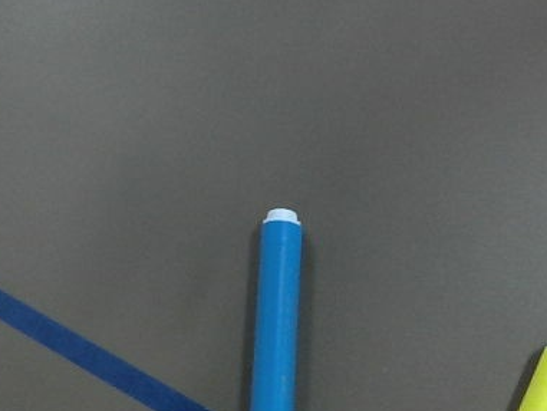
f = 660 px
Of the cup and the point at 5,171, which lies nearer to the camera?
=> not in the image
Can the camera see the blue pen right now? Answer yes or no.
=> yes
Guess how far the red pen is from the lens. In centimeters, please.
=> not in this picture
